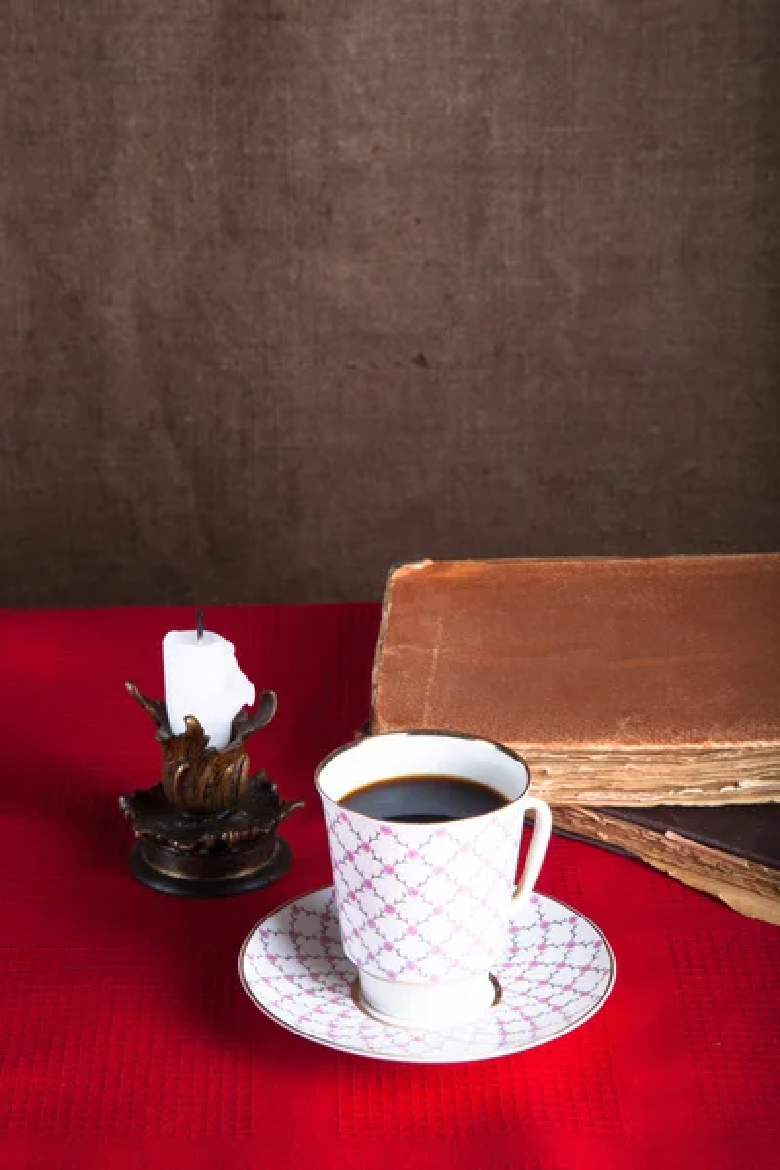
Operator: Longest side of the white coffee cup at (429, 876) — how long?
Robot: approx. 11 centimetres
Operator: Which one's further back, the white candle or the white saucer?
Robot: the white candle
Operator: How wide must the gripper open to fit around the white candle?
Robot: approx. 3 centimetres
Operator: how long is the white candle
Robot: approx. 5 centimetres
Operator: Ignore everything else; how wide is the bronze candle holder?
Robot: approx. 8 centimetres
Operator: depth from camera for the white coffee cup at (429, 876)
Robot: approx. 87 centimetres
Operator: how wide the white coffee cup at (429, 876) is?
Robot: approx. 7 centimetres
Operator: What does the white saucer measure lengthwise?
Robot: approx. 14 centimetres
